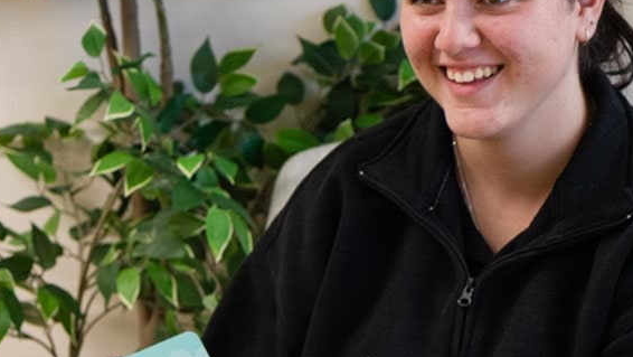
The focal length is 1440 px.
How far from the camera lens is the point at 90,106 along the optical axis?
85.7 inches

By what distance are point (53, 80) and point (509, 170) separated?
3.40ft

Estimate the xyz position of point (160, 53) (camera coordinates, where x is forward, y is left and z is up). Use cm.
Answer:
(229, 24, 19)

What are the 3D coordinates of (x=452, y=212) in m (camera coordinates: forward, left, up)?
(1.54, -0.15, -0.04)

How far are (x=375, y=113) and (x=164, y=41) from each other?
34 cm

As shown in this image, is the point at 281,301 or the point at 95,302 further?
the point at 95,302

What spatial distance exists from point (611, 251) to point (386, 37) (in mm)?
879

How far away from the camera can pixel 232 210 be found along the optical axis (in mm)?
2070

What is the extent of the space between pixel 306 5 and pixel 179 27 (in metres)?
0.21

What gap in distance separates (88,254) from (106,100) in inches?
11.5

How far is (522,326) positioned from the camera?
56.7 inches

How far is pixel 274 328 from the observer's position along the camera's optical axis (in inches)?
64.4

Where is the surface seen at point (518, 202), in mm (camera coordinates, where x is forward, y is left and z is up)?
(1542, -217, -25)

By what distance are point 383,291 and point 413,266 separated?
0.17ft

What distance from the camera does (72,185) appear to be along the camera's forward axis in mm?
2360

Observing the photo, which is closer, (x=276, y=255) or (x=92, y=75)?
(x=276, y=255)

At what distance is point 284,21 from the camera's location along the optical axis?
7.59 feet

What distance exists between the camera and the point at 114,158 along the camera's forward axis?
208cm

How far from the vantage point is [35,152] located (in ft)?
7.52

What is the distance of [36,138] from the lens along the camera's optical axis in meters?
2.31
